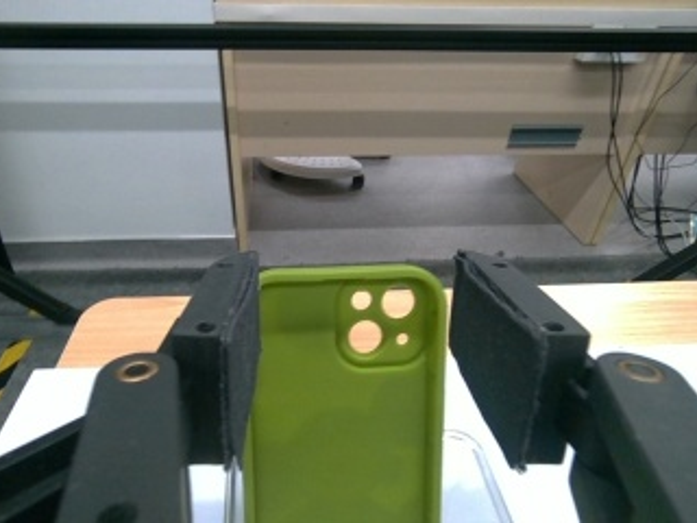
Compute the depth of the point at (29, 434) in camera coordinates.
Looks like 26cm.
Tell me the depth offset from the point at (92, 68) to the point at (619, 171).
The point at (619, 171) is 41cm farther back.
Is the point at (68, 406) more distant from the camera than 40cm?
No.
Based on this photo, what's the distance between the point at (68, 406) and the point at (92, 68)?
approx 108cm
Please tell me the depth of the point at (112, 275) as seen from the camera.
Somewhere near 135cm.
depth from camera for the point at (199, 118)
It's about 119cm away.
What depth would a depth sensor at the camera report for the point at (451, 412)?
Roughly 30cm.
